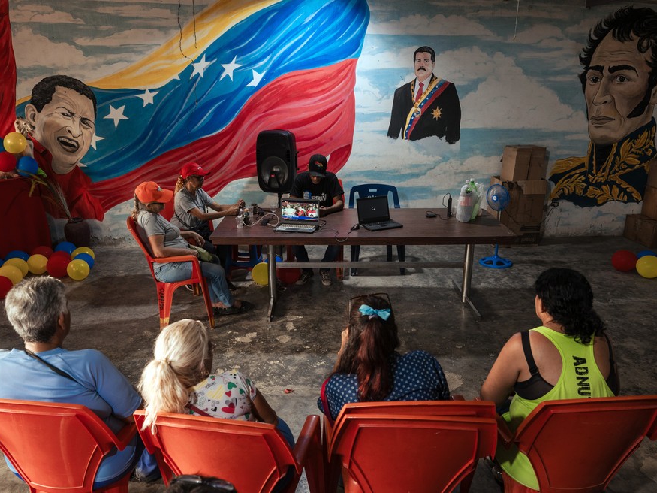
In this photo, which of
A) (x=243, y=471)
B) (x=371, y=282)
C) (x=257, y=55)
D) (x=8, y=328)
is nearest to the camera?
(x=243, y=471)

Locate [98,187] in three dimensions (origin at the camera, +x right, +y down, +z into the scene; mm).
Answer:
(-2826, -725, 6184)

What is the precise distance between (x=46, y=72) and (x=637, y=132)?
7059mm

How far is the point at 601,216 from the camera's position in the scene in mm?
6434

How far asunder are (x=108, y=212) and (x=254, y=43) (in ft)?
8.91

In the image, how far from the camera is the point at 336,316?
4215 millimetres

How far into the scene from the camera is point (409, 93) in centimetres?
596

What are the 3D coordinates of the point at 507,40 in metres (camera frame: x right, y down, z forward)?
(2.07, -2.37, 5.85)

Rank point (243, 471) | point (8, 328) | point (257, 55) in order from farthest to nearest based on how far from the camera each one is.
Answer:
point (257, 55), point (8, 328), point (243, 471)

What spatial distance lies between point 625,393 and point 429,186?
358cm

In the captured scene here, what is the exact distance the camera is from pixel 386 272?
205 inches

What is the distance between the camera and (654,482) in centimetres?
242

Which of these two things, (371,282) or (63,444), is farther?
(371,282)

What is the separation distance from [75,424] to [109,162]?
5.02 meters

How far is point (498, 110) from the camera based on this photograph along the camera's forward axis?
6.05 m

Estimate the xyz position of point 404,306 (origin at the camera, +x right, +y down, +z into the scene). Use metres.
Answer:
(0.66, 0.53, 4.39)

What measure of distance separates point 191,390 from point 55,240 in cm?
540

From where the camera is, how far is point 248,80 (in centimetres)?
591

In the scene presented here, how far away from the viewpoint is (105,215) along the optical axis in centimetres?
627

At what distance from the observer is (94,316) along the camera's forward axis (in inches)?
169

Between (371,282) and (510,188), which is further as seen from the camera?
(510,188)

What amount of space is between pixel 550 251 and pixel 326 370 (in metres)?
3.74

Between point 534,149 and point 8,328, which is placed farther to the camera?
point 534,149
